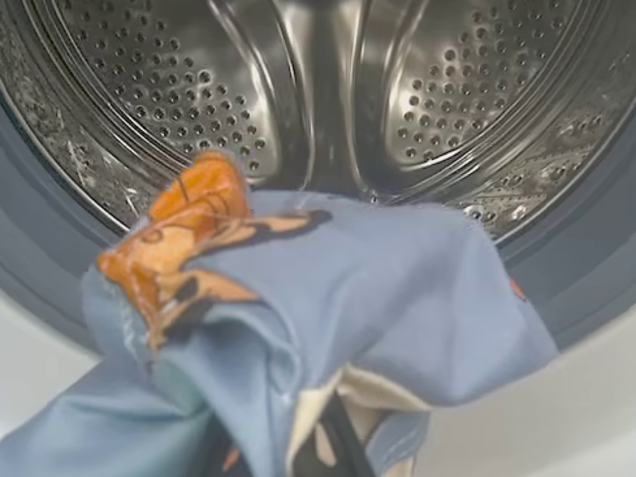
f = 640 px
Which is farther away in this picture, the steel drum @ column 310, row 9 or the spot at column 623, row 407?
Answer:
The steel drum @ column 310, row 9 lies farther out.
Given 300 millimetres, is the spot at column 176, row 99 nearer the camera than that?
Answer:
nope
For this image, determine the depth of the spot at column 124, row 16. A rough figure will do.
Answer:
Roughly 55 centimetres.
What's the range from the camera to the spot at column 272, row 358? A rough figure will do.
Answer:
Roughly 8 centimetres from the viewpoint.
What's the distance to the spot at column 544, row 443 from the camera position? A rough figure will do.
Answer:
I'd estimate 30 centimetres.
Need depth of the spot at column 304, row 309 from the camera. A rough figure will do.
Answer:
Approximately 9 centimetres.
